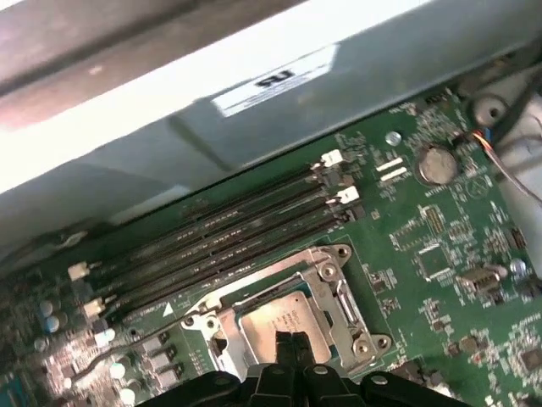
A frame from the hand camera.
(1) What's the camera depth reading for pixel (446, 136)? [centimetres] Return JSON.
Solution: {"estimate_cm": 19}
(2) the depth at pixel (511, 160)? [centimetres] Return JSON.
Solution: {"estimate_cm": 21}
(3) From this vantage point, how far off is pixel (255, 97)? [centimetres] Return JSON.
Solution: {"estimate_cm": 8}
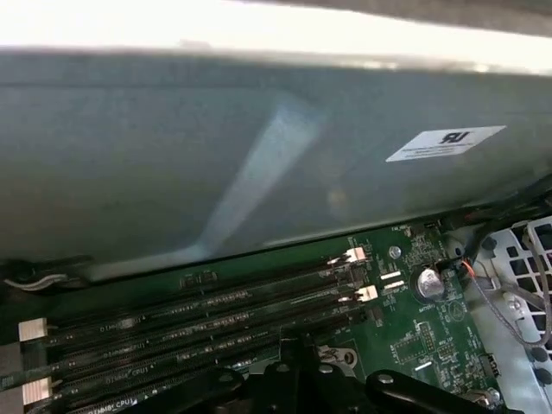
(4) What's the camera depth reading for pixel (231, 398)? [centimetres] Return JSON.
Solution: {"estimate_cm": 9}
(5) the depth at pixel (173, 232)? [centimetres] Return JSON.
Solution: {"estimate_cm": 12}
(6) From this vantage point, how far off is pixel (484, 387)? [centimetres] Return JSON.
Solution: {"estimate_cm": 20}
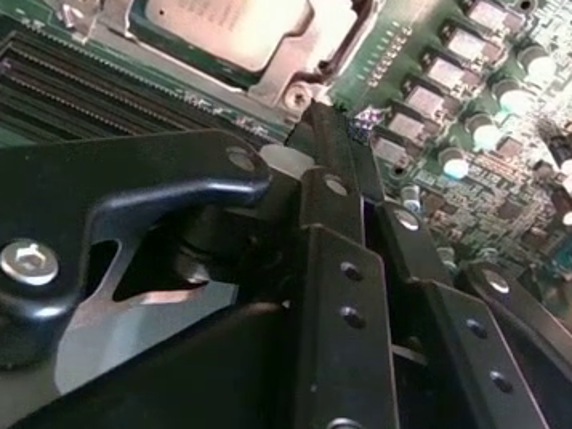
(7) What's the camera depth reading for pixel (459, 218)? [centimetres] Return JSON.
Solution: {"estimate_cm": 23}
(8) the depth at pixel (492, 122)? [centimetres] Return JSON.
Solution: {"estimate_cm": 20}
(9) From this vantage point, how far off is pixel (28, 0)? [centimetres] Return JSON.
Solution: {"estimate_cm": 19}
